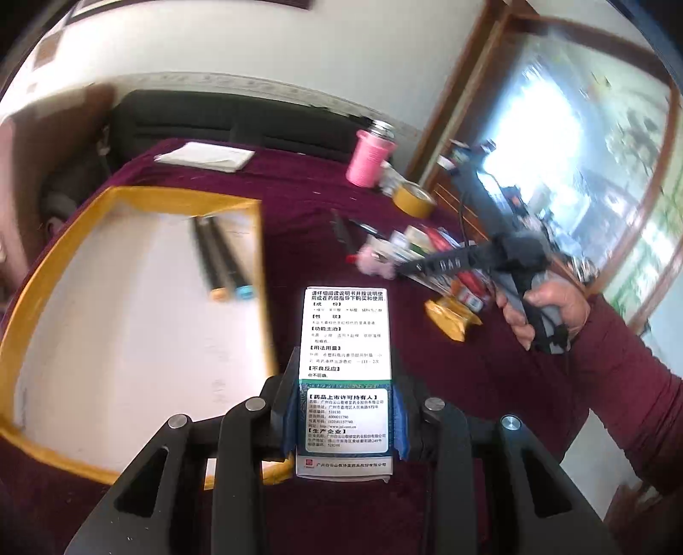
Query: what is distance between pixel 356,136 and pixel 134,165
Give it in m. Roughly is fine.
Result: 1.4 m
Query: Which is at less depth: pixel 356,136 or pixel 134,165?
Result: pixel 134,165
Query: Camera-to-pixel 442,171 range (m)? Roughly is fine.
Result: 1.4 m
Query: Checking: how far is pixel 425,141 from my camera right now (m)? Roughly is fine.
Result: 1.5 m
Query: Give me the depth of pixel 313,251. Give it in m. Roughly is fine.
Result: 0.3 m
Query: Which sits in front relative to the camera, pixel 134,361 or pixel 418,109?
Result: pixel 134,361
Query: Distance from pixel 418,109 to pixel 313,251 (m)? Roughly is fine.
Result: 1.9 m
